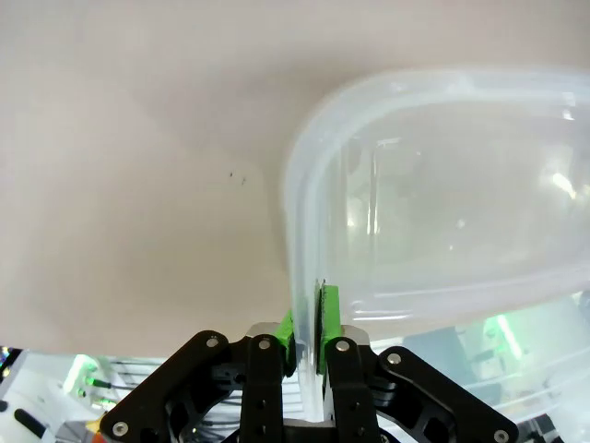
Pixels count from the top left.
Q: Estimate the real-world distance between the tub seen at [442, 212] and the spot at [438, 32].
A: 11.0 cm.
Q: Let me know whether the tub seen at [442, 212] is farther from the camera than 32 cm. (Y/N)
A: N.
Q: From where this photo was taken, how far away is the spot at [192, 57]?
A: 16.4 cm.
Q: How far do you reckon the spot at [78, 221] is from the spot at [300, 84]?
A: 18.4 cm.
